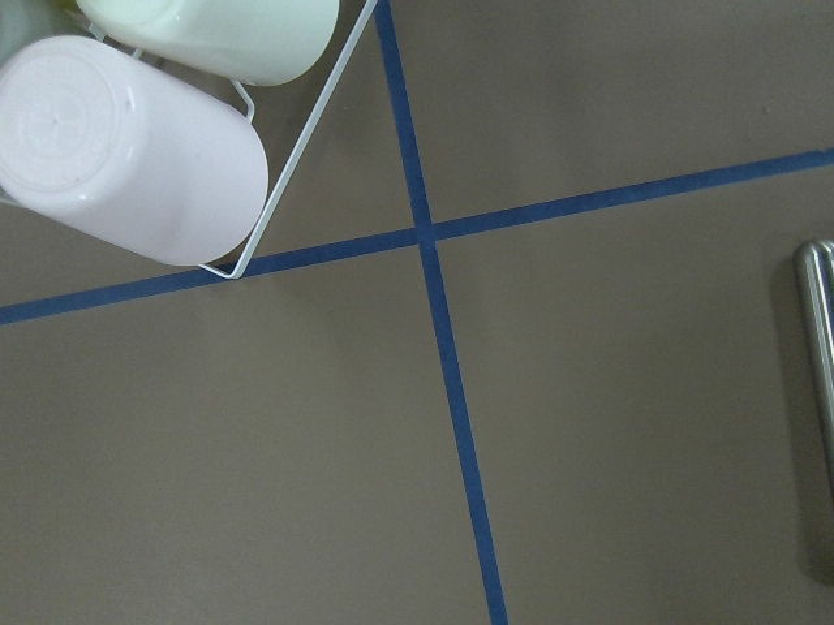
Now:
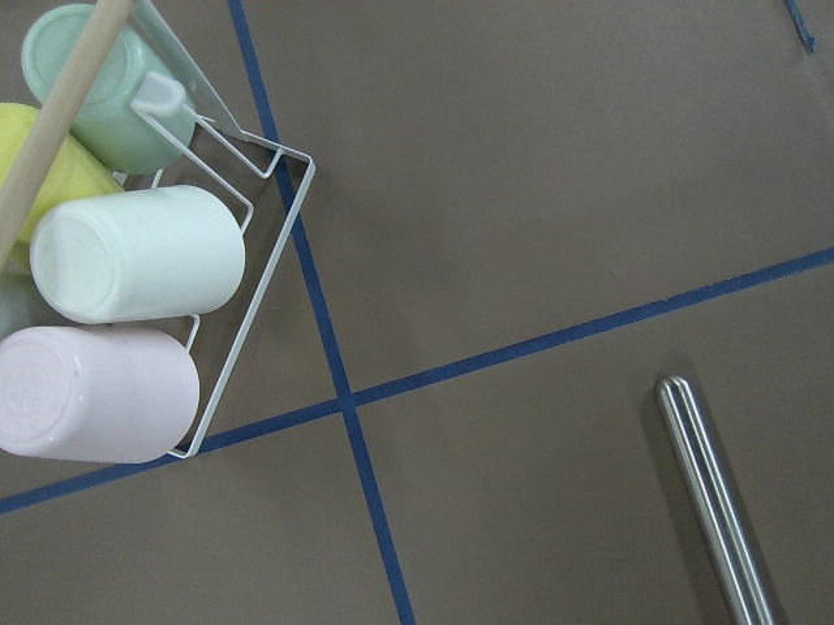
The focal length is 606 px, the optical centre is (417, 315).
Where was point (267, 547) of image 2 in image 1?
[319, 390]
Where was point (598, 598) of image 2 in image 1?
[690, 482]
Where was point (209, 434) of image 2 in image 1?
[257, 254]
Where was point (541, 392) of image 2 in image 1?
[659, 246]
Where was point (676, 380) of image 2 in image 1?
[827, 245]
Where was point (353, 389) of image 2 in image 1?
[435, 220]
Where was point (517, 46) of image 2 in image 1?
out of view
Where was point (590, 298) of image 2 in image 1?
[735, 139]
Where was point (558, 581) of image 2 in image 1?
[647, 460]
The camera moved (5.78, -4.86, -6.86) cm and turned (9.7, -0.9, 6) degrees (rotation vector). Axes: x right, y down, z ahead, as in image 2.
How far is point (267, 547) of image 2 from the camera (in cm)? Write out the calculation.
In image 1: (319, 390)
Lens distortion: small
With the camera's turn undone = (319, 390) rotated by (-9.7, 0.9, -6) degrees = (339, 507)
Disparity in x = 339 - 267 = 72 px
Pixels from centre = 339 - 417 = -78 px
Depth = (focal length * move right - pixels from centre * move ahead) / disparity = (606 * 5.78 - (-78) * (-6.86)) / 72 = (3502.68 - 535.08) / 72 = 2967.6 / 72 = 41.2 cm
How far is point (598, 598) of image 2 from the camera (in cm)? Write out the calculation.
In image 1: (690, 482)
Lens distortion: small
With the camera's turn undone = (690, 482) rotated by (-9.7, 0.9, -6) degrees = (741, 568)
Disparity in x = 741 - 598 = 143 px
Pixels from centre = 741 - 417 = 324 px
Depth = (focal length * move right - pixels from centre * move ahead) / disparity = (606 * 5.78 - 324 * (-6.86)) / 143 = (3502.68 - (-2222.64)) / 143 = 5725.32 / 143 = 40.0 cm
